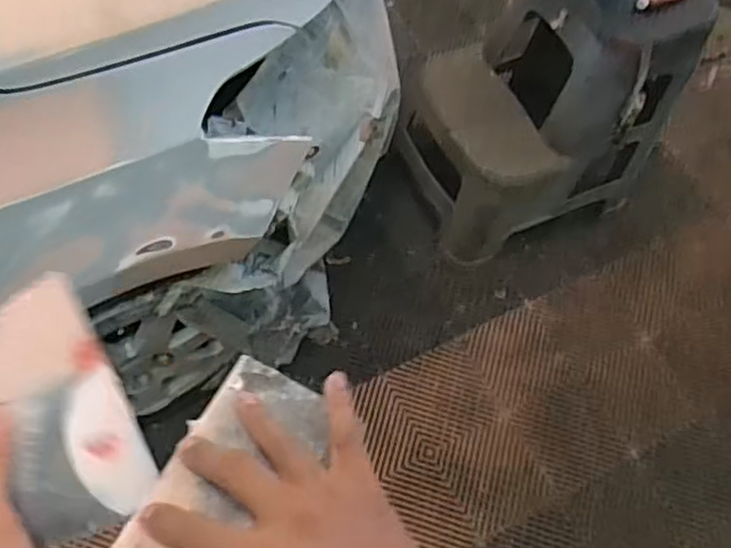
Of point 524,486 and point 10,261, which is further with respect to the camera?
point 524,486

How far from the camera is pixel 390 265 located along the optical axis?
1716 mm

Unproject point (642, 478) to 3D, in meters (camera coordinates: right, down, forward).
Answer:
(0.589, 0.442, 1.579)

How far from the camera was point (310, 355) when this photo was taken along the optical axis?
1609 millimetres

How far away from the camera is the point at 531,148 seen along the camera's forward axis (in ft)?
5.17

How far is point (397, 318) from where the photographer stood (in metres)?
1.69

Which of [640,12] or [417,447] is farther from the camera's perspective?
[417,447]

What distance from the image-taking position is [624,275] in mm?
1827

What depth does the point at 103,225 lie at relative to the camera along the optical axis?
2.835 ft

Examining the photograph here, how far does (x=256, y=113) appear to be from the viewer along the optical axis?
3.748ft

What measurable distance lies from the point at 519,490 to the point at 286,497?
4.236 ft

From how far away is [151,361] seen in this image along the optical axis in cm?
133.1

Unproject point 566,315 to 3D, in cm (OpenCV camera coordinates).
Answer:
(48.2, 10.2, 177.1)

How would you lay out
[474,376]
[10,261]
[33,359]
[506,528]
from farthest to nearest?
[474,376]
[506,528]
[10,261]
[33,359]

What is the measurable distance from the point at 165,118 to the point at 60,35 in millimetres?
150

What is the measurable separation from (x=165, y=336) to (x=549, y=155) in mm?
896

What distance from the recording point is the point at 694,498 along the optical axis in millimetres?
1559

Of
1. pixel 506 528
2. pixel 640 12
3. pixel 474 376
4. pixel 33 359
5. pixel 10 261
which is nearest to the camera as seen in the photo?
pixel 33 359

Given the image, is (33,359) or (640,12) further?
(640,12)

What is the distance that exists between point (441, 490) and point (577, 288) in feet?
2.05

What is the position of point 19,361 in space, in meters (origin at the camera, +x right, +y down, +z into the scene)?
(-0.195, 0.049, 0.381)

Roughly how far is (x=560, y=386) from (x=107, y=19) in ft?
4.23

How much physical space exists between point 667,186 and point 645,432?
610 mm
